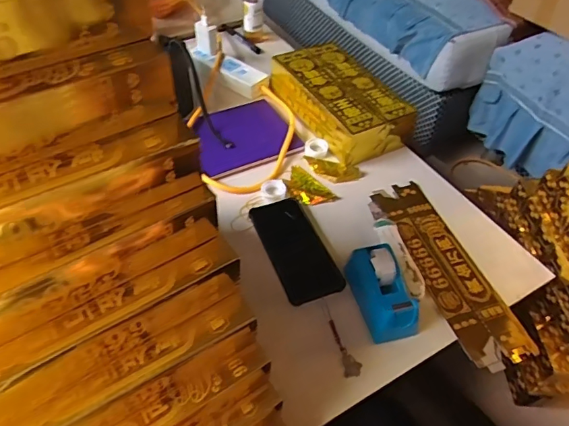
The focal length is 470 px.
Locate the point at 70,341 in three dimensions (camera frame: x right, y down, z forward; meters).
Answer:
(-0.137, 0.082, 0.298)

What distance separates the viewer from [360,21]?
4.986 feet

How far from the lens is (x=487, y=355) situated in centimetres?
54.2

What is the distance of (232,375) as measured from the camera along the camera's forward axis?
38.0 centimetres

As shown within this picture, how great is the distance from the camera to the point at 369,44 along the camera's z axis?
58.98 inches

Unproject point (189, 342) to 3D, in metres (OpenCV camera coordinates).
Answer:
(-0.071, 0.097, 0.349)

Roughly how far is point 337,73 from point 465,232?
1.158ft

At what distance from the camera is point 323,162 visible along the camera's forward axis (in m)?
0.739

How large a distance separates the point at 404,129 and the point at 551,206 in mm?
256

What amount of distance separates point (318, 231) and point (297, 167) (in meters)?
0.135

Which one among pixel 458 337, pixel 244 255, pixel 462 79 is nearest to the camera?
pixel 458 337

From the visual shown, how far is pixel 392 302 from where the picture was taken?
0.538 meters

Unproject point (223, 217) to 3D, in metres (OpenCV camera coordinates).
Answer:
(-0.088, 0.006, 0.671)

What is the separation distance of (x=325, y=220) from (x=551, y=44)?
98.3 cm

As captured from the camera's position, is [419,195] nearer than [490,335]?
No

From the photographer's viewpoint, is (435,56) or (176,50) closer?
(176,50)

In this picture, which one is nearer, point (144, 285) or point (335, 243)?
point (144, 285)

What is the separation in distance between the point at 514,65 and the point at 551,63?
9.4 centimetres

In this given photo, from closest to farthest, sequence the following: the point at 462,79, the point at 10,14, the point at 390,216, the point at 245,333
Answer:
the point at 10,14 < the point at 245,333 < the point at 390,216 < the point at 462,79

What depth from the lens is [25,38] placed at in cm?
25.0

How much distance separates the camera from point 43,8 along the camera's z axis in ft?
0.824

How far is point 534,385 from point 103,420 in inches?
22.67

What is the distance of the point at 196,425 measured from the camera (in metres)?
0.384
